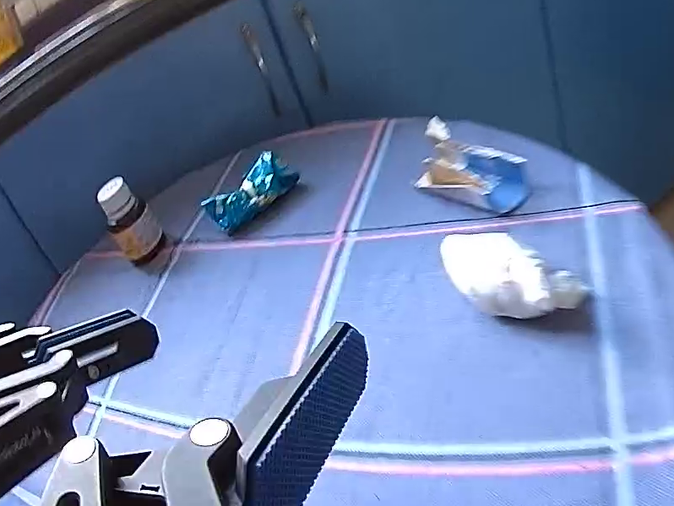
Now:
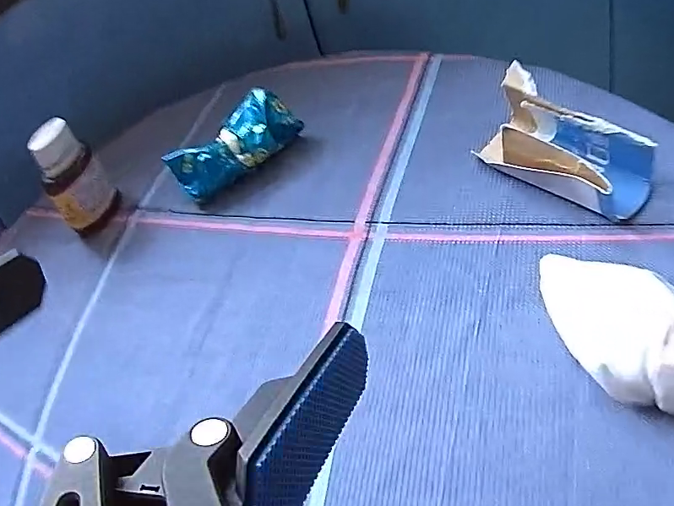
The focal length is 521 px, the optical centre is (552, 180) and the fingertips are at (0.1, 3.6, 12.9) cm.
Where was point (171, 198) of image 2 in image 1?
[206, 231]
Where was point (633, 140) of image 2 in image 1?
[508, 159]
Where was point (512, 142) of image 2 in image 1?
[434, 171]
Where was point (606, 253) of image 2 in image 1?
[487, 231]
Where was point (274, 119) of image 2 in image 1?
[279, 172]
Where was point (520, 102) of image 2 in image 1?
[437, 144]
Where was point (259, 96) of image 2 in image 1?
[267, 157]
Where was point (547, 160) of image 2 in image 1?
[454, 179]
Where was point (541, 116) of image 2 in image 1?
[453, 152]
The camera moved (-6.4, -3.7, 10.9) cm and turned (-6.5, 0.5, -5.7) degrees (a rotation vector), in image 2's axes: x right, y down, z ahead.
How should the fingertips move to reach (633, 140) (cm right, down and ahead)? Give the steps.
Same point in image 1: (508, 159)
Lens distortion: small
Without the rotation = (508, 159) rotated by (6.5, -0.5, 5.7) degrees = (508, 95)
Shift in x = 508 - 633 = -125 px
Pixels from centre = 508 - 552 = -44 px
Depth = (focal length * move right - pixels from centre * move ahead) / shift = (521 * (-6.4) - (-44) * 10.9) / (-125) = (-3334.4 - (-479.6)) / (-125) = -2854.8 / (-125) = 22.8 cm
Right of the camera = (x - centre x) * depth / focal length = (633 - 552) * 22.8 / 521 = 3.5 cm
Down from the camera = (y - centre y) * depth / focal length = (140 - 180) * 22.8 / 521 = -1.8 cm
Offset = (right, down, depth) - fingertips = (3.5, -1.8, 22.8) - (0.1, 3.6, 12.9) = (3.4, -5.4, 9.9) cm
Between the fingers? no
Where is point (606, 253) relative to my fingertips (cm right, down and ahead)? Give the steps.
Same point in image 1: (487, 231)
Lens distortion: small
Without the rotation = (487, 231) rotated by (6.5, -0.5, 5.7) degrees = (481, 165)
Shift in x = 481 - 606 = -125 px
Pixels from centre = 481 - 552 = -71 px
Depth = (focal length * move right - pixels from centre * move ahead) / shift = (521 * (-6.4) - (-71) * 10.9) / (-125) = (-3334.4 - (-773.9)) / (-125) = -2560.5 / (-125) = 20.5 cm
Right of the camera = (x - centre x) * depth / focal length = (606 - 552) * 20.5 / 521 = 2.1 cm
Down from the camera = (y - centre y) * depth / focal length = (253 - 180) * 20.5 / 521 = 2.9 cm
Offset = (right, down, depth) - fingertips = (2.1, 2.9, 20.5) - (0.1, 3.6, 12.9) = (2.0, -0.7, 7.6) cm
Between the fingers? no
